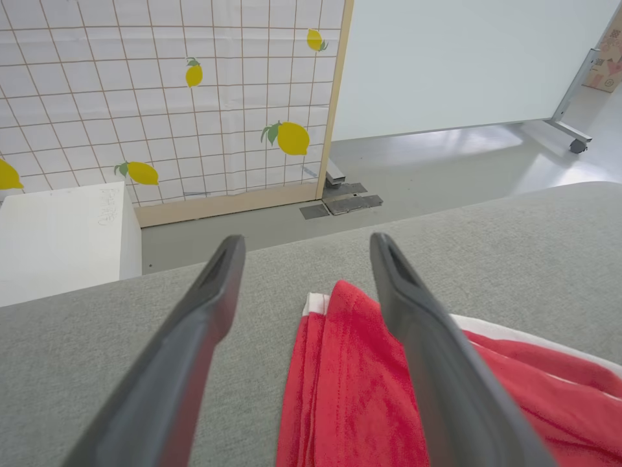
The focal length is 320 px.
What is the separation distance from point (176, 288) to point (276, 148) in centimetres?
54.3

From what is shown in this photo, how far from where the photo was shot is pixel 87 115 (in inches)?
20.72

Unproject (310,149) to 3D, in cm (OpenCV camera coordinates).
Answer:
(-0.3, -20.6, 76.3)

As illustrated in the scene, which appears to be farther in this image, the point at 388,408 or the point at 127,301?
the point at 127,301

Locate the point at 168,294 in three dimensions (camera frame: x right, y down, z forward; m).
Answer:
(-0.106, 0.045, 0.232)

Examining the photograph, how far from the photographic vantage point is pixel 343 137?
1.003m

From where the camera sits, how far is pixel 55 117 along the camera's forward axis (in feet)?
1.664

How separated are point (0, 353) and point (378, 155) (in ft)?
3.563

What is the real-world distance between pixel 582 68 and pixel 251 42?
1355 millimetres

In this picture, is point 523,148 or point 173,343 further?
point 523,148

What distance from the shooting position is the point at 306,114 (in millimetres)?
693

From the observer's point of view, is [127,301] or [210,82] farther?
[210,82]

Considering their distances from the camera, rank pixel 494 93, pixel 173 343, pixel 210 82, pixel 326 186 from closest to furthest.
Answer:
pixel 173 343 < pixel 210 82 < pixel 326 186 < pixel 494 93

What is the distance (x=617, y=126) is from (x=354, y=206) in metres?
1.672

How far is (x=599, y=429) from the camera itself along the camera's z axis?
16.3 centimetres

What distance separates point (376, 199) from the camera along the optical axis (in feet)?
3.071

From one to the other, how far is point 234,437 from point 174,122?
58.5 centimetres

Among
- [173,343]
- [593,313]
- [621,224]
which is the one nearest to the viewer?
[173,343]

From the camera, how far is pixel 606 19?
109.0cm

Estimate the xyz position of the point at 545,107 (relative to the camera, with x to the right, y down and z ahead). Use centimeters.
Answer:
(95.6, -51.5, 129.0)

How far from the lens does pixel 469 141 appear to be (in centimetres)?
127.6

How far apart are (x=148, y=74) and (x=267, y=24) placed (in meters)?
0.227

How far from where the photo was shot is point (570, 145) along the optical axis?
134.1 centimetres
